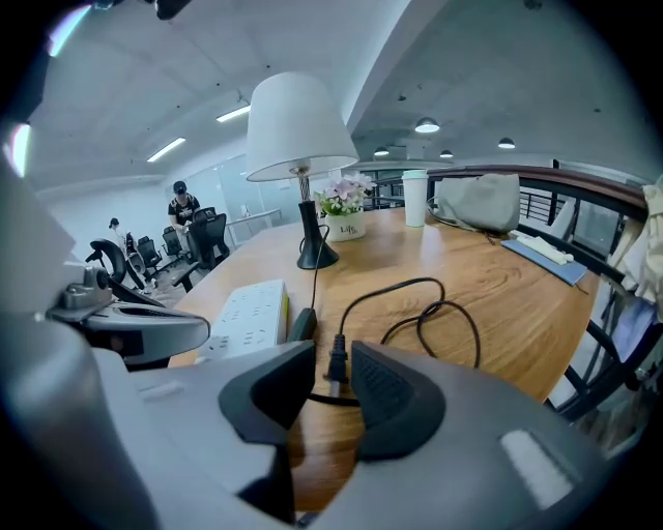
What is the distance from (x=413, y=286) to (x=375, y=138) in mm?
6520

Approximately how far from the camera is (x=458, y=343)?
4.78 inches

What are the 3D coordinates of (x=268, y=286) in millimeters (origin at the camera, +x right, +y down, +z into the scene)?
(-95, 33, 224)

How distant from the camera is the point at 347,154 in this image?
0.670 ft

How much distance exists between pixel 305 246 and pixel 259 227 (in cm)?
404.8

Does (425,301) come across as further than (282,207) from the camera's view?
No

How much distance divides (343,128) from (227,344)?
12.92 inches

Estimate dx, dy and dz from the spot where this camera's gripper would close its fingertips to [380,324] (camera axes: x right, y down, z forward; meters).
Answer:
(0.062, 0.015, 0.061)

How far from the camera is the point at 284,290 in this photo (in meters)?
0.226

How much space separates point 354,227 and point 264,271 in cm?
27.0

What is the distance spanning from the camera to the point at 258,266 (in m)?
0.386

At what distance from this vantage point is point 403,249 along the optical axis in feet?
1.120

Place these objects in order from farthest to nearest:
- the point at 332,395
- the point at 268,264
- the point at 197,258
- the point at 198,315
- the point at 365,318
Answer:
the point at 197,258, the point at 268,264, the point at 198,315, the point at 365,318, the point at 332,395

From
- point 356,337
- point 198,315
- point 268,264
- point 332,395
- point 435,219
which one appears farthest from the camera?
point 435,219

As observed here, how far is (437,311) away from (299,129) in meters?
0.295

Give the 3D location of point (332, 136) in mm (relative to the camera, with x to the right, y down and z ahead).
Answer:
(0, -183, 186)

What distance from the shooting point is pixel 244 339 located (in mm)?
137

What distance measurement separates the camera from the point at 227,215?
3733mm

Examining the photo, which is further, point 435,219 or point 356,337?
point 435,219

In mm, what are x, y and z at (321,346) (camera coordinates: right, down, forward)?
(-11, 86, 154)

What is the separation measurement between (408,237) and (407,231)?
64 millimetres

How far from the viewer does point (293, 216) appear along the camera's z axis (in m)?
4.072

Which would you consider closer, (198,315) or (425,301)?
(425,301)

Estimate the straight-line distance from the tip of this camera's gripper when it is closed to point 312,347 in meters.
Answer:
0.012

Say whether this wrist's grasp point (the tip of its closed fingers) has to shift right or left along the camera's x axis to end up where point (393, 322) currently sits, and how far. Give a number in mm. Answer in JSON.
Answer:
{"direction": "right", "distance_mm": 77}

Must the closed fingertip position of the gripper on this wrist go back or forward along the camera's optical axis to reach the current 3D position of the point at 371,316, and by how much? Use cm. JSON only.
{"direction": "forward", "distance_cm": 7.5}

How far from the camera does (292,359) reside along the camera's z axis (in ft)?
0.253
